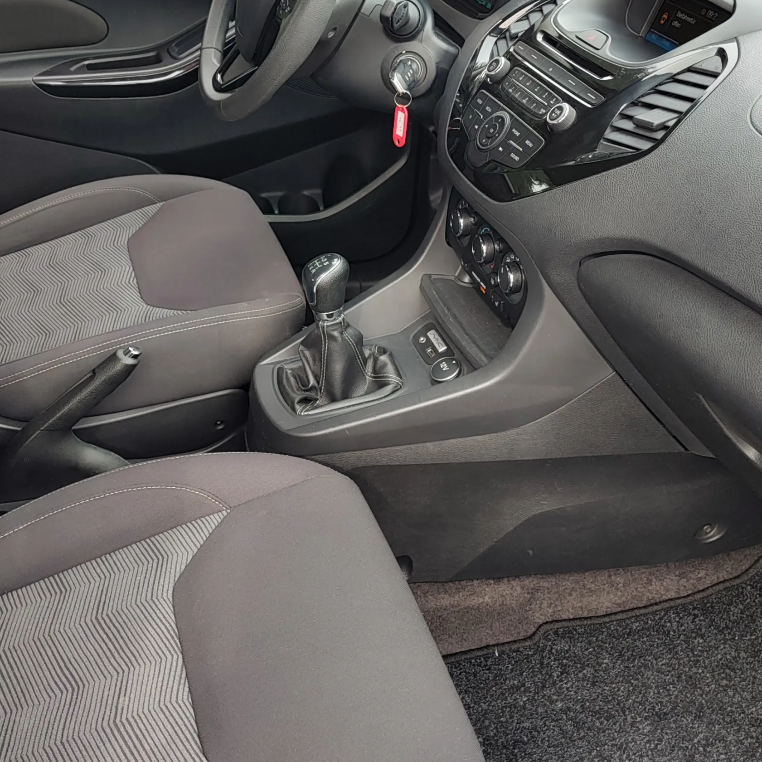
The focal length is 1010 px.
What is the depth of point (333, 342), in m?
1.054
